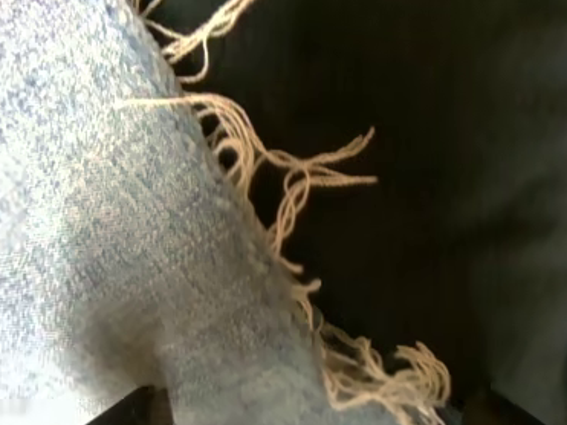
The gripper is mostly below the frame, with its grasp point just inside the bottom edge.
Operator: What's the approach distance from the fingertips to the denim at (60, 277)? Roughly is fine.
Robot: Along the gripper's pointing direction, the denim at (60, 277) lies ahead of the fingertips by 10 millimetres.
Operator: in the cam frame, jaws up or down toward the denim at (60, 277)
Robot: In my own camera frame, to point at the denim at (60, 277) I have to go up.
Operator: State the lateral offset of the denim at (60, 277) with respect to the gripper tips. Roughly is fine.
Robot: Compared with the fingertips, the denim at (60, 277) sits off to the side by 49 millimetres left.
